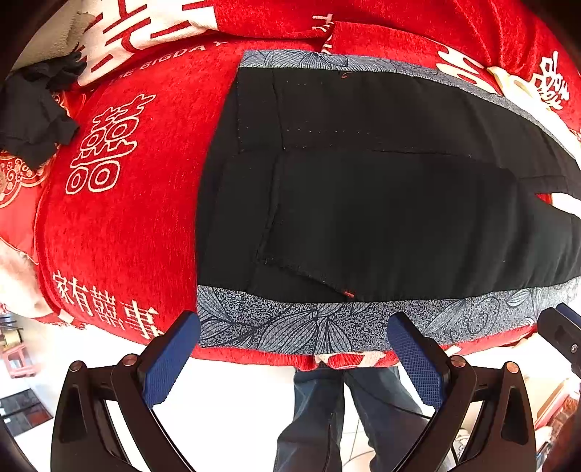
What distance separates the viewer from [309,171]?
0.577 feet

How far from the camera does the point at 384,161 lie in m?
0.174

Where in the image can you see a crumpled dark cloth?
(33,116)

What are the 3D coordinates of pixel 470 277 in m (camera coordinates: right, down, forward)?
(0.163, 0.030, 0.152)

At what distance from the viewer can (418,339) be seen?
7.7cm

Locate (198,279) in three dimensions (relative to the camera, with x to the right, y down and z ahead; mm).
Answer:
(-76, 28, 171)

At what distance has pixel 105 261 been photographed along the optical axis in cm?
19.6

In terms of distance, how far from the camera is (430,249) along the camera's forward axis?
0.520 feet

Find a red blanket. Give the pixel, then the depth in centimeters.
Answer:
(138, 232), 19.6 centimeters

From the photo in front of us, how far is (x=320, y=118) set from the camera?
19.3cm

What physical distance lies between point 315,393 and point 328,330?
41.6 centimetres

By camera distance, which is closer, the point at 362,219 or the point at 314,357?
the point at 362,219

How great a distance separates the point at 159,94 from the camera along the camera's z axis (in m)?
0.224

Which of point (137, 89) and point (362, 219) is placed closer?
point (362, 219)

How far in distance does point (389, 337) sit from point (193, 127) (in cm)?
26.4

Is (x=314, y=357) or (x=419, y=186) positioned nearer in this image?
(x=419, y=186)

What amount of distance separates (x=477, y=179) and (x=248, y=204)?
0.730 feet

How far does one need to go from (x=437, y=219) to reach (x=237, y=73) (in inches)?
10.71

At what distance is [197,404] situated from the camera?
2.309 feet
